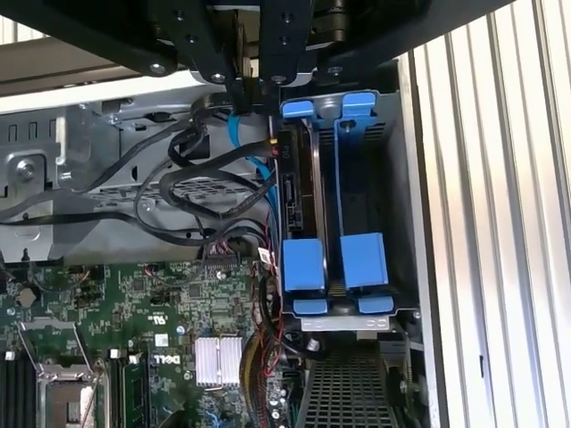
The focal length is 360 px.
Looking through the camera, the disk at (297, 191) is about 19.0 cm away.
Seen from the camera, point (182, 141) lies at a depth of 25.4 cm.
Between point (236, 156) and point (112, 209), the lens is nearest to point (236, 156).
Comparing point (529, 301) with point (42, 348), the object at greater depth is point (42, 348).
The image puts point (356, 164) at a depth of 31.5 cm.
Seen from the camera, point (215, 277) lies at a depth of 33.1 cm.
